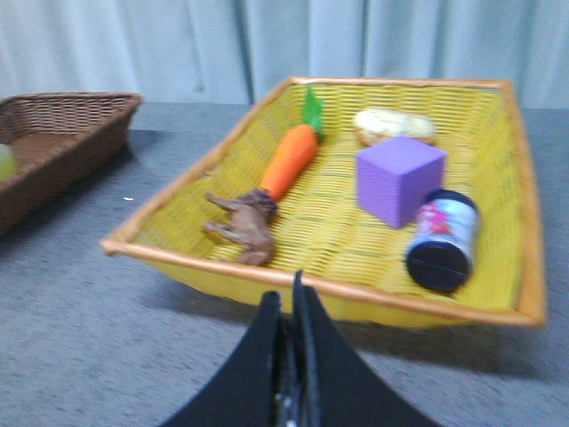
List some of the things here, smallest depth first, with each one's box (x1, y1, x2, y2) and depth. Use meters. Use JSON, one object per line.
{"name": "blue and black can", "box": [405, 189, 479, 293], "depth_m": 0.320}
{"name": "yellow tray", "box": [101, 77, 545, 327], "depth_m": 0.376}
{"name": "purple cube", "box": [357, 136, 446, 228], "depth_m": 0.386}
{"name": "brown toy animal", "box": [203, 189, 277, 265], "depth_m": 0.393}
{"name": "beige toy bread", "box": [353, 108, 436, 146], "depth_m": 0.509}
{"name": "orange toy carrot", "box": [260, 87, 323, 201], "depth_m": 0.510}
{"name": "brown wicker basket", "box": [0, 93, 142, 233], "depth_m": 0.662}

